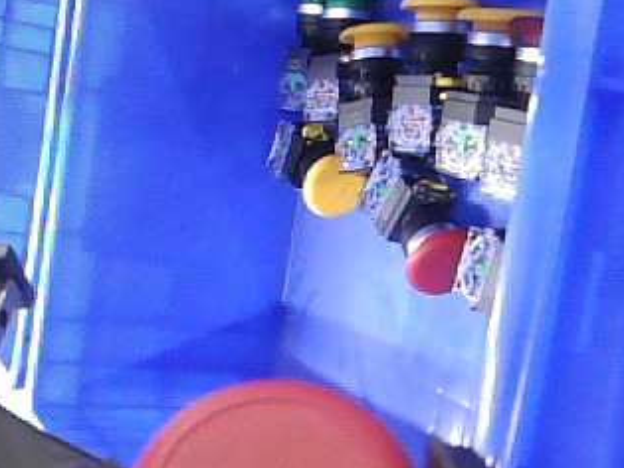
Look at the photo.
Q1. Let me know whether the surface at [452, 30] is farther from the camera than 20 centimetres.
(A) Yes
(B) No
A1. A

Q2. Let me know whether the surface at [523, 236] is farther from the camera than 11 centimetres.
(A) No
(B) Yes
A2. B

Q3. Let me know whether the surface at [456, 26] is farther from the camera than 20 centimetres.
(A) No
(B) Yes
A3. B

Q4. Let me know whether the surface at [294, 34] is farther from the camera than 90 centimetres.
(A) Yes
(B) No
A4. B

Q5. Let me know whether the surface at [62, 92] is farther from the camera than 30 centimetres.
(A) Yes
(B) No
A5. A

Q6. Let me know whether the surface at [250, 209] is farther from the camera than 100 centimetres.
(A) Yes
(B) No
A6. B

